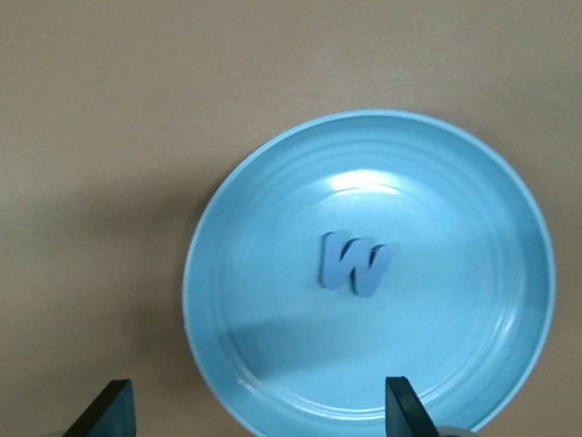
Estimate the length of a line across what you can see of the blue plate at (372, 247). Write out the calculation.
Actual size ≈ 19.5 cm
Opposite edges: (194, 356), (540, 216)
Size in the image = √((540 - 194)² + (356 - 216)²) = 373 px
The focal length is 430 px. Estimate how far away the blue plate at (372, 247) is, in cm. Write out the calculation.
Depth = focal length × actual size / size in the image = 430 × 19.5 / 373 = 22.5 cm
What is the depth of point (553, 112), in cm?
23.7
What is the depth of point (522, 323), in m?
0.236
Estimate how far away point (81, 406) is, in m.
0.258
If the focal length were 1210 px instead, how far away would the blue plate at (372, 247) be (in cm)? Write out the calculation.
Depth = focal length × actual size / size in the image = 1210 × 19.5 / 373 = 63.3 cm
